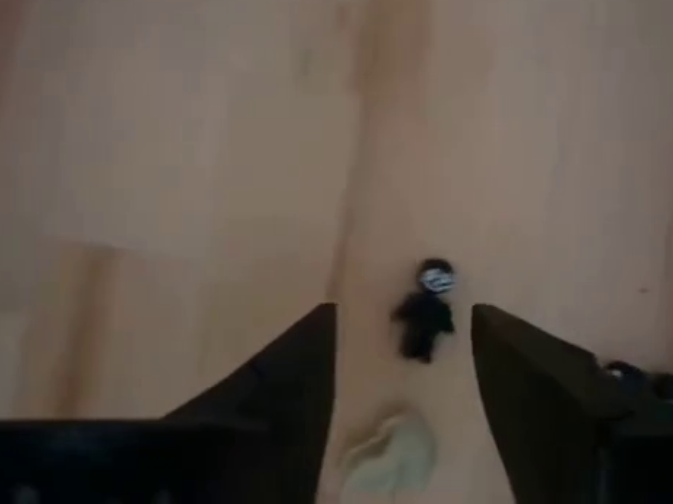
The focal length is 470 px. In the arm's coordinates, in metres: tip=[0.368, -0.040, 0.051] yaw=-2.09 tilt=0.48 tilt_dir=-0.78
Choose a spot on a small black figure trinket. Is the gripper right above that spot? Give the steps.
Small black figure trinket: pixel (424, 313)
Where the gripper would land: (382, 317)
Gap right in the picture ≈ 0.013 m
Gap up in the picture ≈ 0.002 m
Picture right, in the arm's axes = (cos(yaw), sin(yaw)) = (cos(-2.09), sin(-2.09)) = (-0.496, -0.868)
Picture up, in the arm's axes = (-sin(yaw), cos(yaw)) = (0.868, -0.496)
Move = gap right × picture right + gap up × picture up = 0.013 × (-0.496, -0.868) + 0.002 × (0.868, -0.496) = (-0.005, -0.012) m
New position = tip + move = (0.368, -0.040) + (-0.005, -0.012) = (0.363, -0.052) m
Distance to move = √((-0.005)² + (-0.012)²) = 0.013 m
Lined up (within 0.02 m)? 0.013 < 0.02, so yes
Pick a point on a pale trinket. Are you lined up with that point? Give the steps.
Pale trinket: pixel (391, 453)
Where the gripper would land: (382, 317)
Gap right in the picture ≈ 0.003 m
Gap up in the picture ≈ -0.046 m
Picture right, in the arm's axes = (cos(yaw), sin(yaw)) = (cos(-2.09), sin(-2.09)) = (-0.496, -0.868)
Picture up, in the arm's axes = (-sin(yaw), cos(yaw)) = (0.868, -0.496)
Move = gap right × picture right + gap up × picture up = 0.003 × (-0.496, -0.868) + (-0.046) × (0.868, -0.496) = (-0.041, 0.020) m
New position = tip + move = (0.368, -0.040) + (-0.041, 0.020) = (0.327, -0.020) m
Distance to move = √((-0.041)² + 0.020²) = 0.046 m
Lined up (within 0.02 m)? 0.046 ≥ 0.02, so no
